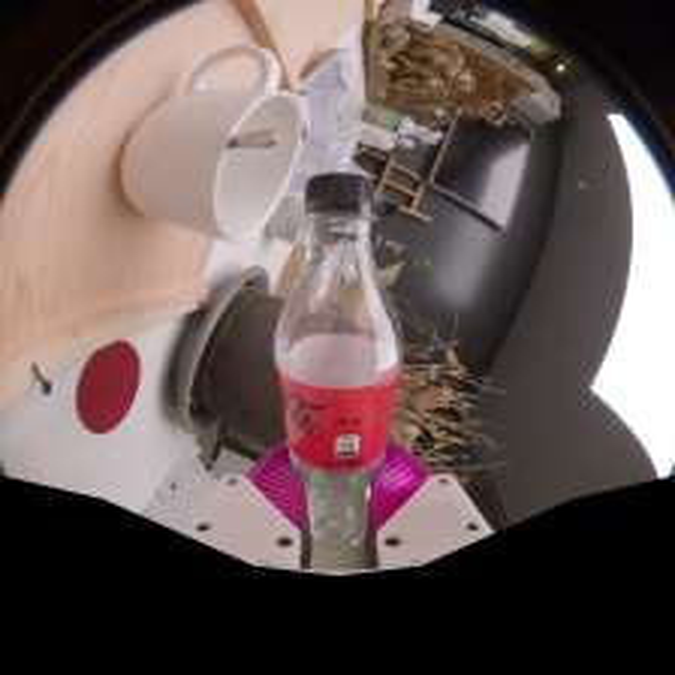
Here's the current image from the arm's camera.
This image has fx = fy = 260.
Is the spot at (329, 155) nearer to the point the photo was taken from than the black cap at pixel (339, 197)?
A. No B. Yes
A

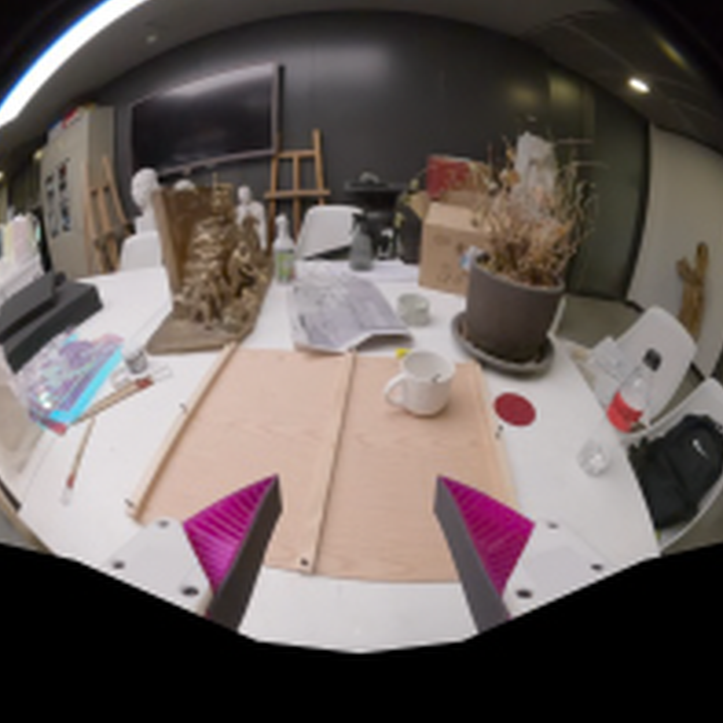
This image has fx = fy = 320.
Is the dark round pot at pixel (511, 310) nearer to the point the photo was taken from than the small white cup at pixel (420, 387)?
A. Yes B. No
B

